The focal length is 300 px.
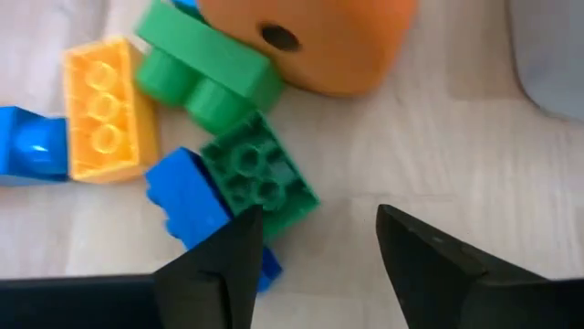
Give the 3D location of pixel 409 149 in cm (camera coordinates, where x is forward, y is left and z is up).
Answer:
(13.7, -5.4, 0.8)

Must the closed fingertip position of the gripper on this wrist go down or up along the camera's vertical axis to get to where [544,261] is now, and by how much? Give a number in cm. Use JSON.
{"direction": "down", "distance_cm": 2.1}

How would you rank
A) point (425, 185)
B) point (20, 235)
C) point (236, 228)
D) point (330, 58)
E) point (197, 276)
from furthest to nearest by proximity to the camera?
point (20, 235) > point (425, 185) > point (330, 58) > point (236, 228) > point (197, 276)

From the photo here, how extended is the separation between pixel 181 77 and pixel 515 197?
157 mm

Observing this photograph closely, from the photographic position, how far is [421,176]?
0.440 feet

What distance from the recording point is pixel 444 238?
0.077m

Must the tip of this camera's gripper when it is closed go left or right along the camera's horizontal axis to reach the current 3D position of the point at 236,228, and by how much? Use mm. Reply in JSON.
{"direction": "left", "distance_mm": 27}

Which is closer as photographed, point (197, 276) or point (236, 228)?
point (197, 276)

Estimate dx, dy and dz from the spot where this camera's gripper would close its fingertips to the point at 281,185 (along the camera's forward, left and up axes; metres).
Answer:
(0.008, 0.015, 0.011)

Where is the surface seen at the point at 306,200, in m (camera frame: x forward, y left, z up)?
(0.119, -0.005, -0.014)

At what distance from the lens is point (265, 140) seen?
125 mm

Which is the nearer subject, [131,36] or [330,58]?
[330,58]

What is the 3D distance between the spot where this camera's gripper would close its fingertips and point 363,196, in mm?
34

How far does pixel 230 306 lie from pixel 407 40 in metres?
0.145

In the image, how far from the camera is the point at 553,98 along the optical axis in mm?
130

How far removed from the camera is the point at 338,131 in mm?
143

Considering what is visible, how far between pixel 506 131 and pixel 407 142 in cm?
4.4

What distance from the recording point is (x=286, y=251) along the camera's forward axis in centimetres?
13.4

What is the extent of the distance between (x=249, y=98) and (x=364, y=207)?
70 mm

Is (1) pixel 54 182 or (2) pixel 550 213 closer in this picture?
(2) pixel 550 213

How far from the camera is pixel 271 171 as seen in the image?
0.391 ft

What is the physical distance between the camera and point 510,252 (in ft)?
0.403

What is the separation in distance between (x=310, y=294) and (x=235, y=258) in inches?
2.87

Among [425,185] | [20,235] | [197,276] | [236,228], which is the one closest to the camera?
[197,276]

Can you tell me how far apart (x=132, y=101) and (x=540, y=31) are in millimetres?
181

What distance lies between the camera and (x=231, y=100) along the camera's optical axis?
12.5cm

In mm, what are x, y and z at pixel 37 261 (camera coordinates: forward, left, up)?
(149, 130, -49)
